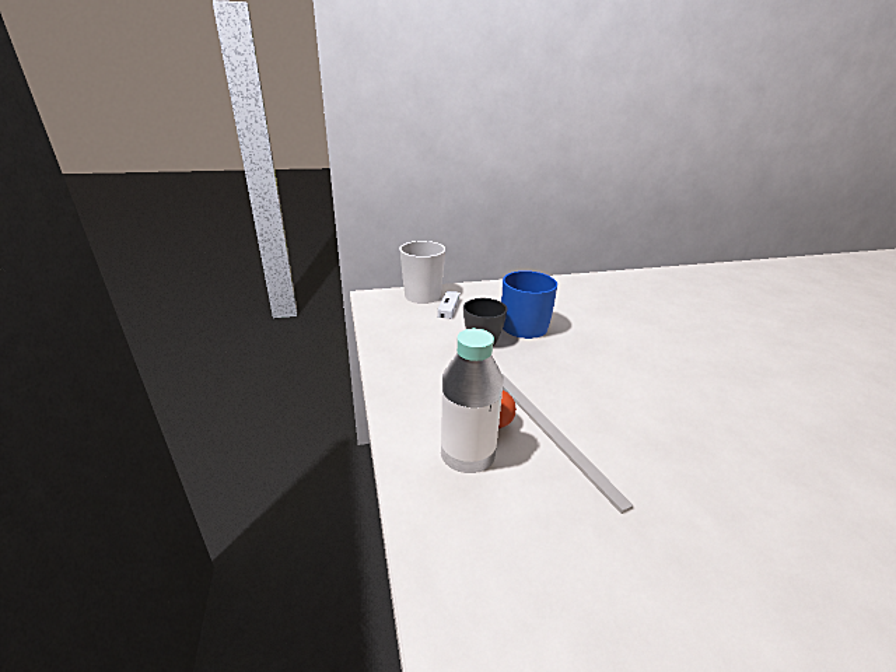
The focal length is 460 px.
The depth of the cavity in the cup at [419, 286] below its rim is 3 inches.
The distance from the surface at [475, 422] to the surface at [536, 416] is 5 inches.
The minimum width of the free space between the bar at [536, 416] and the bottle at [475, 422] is 2 inches.
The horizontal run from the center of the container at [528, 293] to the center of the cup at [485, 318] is 3 inches.
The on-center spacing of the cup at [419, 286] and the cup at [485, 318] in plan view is 6 inches.
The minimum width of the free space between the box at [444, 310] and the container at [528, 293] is 3 inches.
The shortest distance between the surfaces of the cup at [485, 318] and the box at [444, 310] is 2 inches.
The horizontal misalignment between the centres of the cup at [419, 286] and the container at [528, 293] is 7 inches.
